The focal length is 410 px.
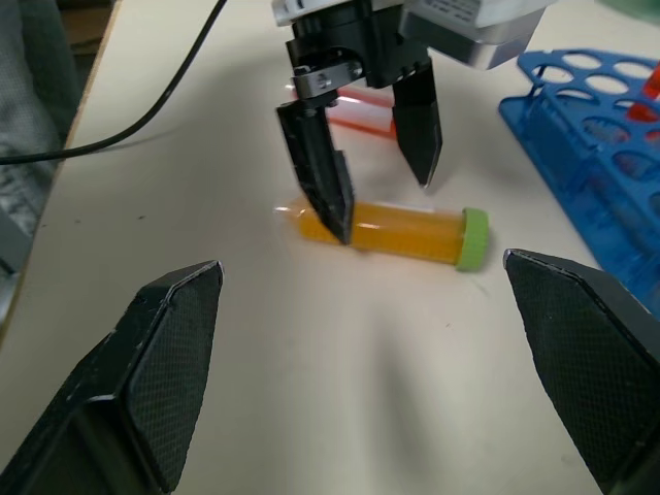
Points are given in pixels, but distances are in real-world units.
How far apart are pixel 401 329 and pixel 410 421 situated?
43mm

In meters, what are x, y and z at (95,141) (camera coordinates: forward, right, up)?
(0.285, -0.161, 0.074)

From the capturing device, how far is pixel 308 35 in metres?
0.180

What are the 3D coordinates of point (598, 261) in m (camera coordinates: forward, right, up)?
(0.233, 0.158, -0.008)

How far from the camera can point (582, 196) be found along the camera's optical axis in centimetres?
25.2

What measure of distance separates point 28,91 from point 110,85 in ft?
1.944

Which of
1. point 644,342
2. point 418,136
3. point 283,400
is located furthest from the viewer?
point 418,136

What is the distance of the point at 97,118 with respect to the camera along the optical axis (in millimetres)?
303

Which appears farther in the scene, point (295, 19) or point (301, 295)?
point (301, 295)

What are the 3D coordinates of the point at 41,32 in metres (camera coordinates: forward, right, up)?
(0.786, -0.549, 0.416)

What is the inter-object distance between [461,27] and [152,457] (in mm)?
148

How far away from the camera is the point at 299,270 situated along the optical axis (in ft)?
0.716

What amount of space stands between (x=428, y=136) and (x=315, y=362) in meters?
0.143

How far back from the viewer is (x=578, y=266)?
0.080 m

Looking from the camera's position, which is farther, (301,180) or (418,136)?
(418,136)

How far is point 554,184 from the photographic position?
268 millimetres

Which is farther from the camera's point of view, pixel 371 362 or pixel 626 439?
pixel 371 362

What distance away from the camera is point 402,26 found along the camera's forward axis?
0.521ft

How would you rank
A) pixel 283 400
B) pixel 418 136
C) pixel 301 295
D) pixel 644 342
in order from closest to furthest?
pixel 644 342 < pixel 283 400 < pixel 301 295 < pixel 418 136

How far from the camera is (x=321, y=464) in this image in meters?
0.159

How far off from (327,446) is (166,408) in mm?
114

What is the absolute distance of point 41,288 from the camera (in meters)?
0.210

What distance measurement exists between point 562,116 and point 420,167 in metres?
0.098
